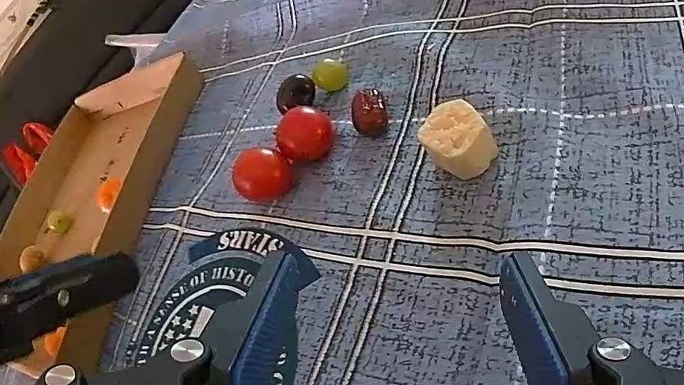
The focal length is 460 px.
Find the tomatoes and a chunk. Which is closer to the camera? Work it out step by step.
Tomatoes: at (262, 174), depth ≈ 24.5 cm
Chunk: at (459, 139), depth ≈ 19.8 cm
Compare the depths: 19.8 < 24.5
Closer: chunk
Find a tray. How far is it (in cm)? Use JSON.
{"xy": [107, 145], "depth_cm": 41.0}
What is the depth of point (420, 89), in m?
0.26
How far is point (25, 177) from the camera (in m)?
0.89
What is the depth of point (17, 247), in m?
0.34
